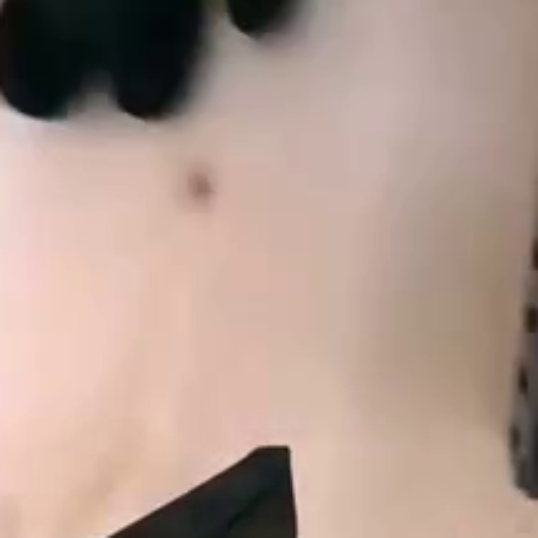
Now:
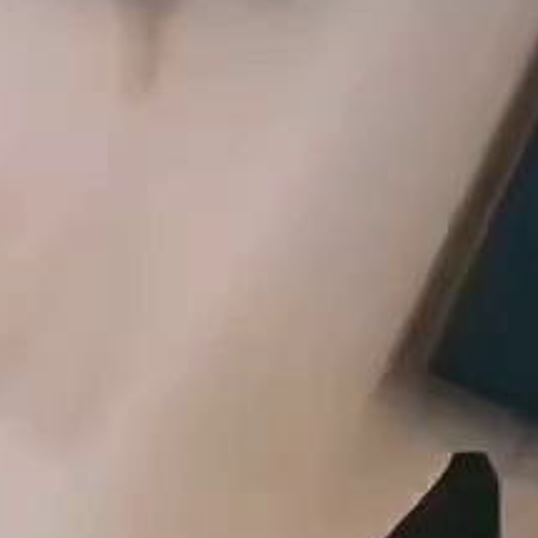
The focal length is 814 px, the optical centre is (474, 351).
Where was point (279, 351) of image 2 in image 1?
[408, 488]
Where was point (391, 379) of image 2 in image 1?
[520, 482]
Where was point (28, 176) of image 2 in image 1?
[145, 405]
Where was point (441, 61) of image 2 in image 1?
[473, 161]
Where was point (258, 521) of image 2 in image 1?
out of view
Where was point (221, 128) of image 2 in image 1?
[289, 305]
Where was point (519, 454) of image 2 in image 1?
out of view
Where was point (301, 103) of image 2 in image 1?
[353, 254]
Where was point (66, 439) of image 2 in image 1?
out of view
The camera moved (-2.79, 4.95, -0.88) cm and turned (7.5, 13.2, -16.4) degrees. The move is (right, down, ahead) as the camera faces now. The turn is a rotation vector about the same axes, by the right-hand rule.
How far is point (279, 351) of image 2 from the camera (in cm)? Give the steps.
Same point in image 1: (408, 488)
Lens distortion: small
Corrected for the turn = (408, 488) rotated by (-7.5, -13.2, 16.4) degrees = (153, 555)
Parallax in y = 555 − 351 = 204 px
Pixels from centre = 555 − 351 = 204 px
Depth = (focal length × move down − pixels from centre × move ahead) ÷ parallax = (814 × 4.95 − 204 × (-0.88)) ÷ 204 = (4029.3 − (-179.52)) ÷ 204 = 4208.82 ÷ 204 = 20.6 cm
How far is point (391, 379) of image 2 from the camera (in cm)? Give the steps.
Same point in image 1: (520, 482)
Lens distortion: small
Corrected for the turn = (520, 482) rotated by (-7.5, -13.2, 16.4) degrees = (275, 578)
Parallax in y = 578 − 379 = 199 px
Pixels from centre = 578 − 351 = 227 px
Depth = (focal length × move down − pixels from centre × move ahead) ÷ parallax = (814 × 4.95 − 227 × (-0.88)) ÷ 199 = (4029.3 − (-199.76)) ÷ 199 = 4229.06 ÷ 199 = 21.3 cm
